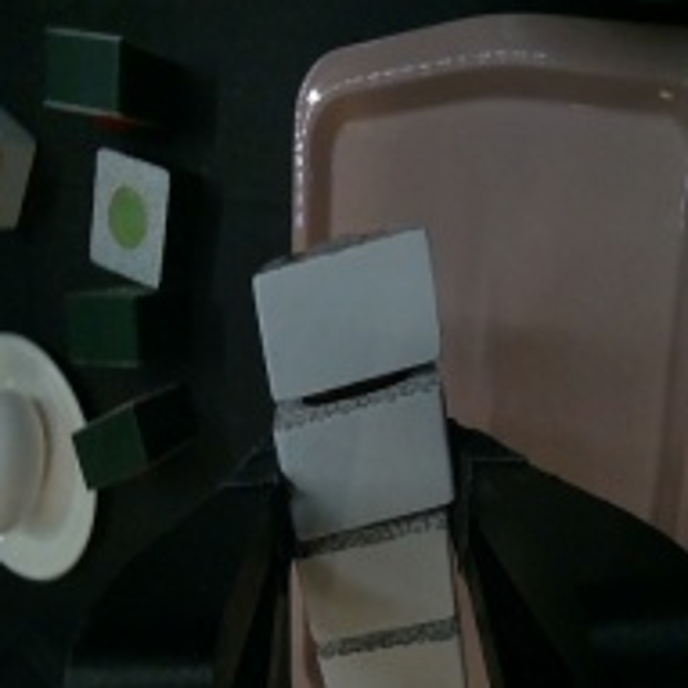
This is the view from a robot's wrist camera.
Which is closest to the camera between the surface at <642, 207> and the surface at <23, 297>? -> surface at <642, 207>
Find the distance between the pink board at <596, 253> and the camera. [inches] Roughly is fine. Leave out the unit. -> 8
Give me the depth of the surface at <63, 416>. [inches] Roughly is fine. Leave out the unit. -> 12
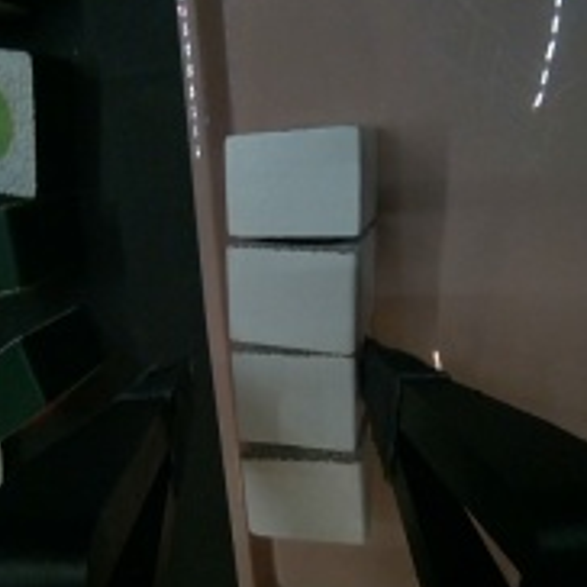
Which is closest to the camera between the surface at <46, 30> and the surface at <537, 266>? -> surface at <537, 266>
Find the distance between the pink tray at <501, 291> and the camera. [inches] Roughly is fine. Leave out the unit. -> 7
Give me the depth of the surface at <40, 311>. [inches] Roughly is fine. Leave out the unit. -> 9
